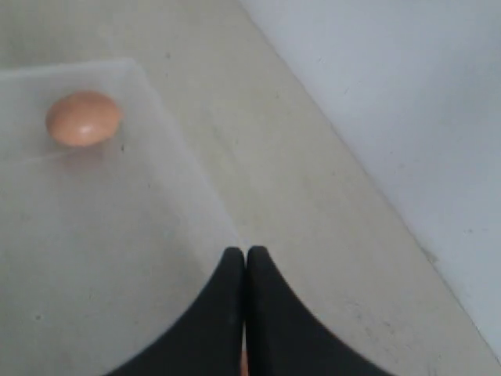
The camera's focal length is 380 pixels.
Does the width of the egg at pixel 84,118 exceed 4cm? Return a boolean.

True

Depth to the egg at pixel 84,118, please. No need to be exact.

12in

